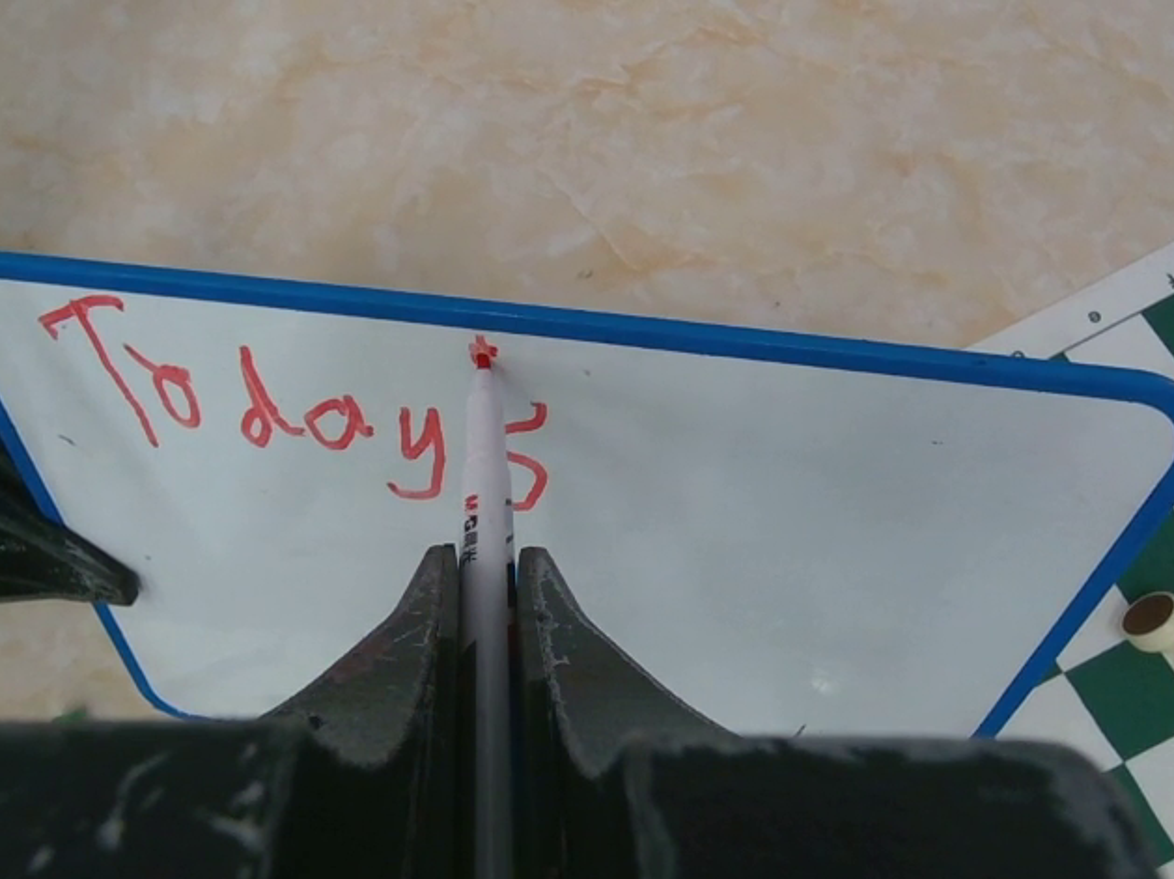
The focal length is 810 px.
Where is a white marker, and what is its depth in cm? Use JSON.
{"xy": [488, 486], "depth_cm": 15.5}
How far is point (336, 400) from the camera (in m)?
0.204
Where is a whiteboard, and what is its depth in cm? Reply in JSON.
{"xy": [840, 517], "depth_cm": 19.8}
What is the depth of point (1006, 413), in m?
0.170
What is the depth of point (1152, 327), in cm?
33.9
